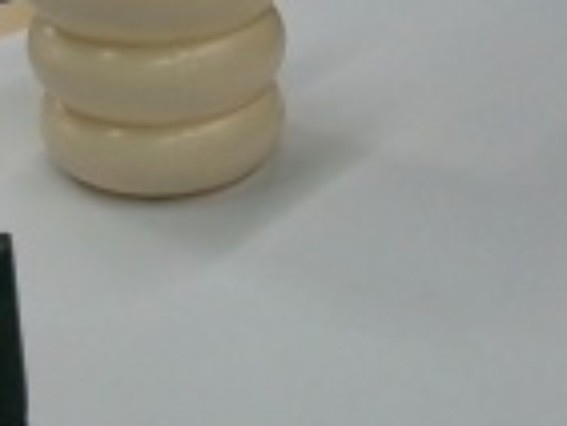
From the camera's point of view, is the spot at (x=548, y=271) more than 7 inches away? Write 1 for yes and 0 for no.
1
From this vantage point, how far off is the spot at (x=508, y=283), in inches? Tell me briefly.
About 12.1 inches.
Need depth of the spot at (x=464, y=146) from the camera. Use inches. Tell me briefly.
Close to 15.5 inches.
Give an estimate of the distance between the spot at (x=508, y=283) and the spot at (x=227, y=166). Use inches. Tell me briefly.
Looks like 4.6 inches.
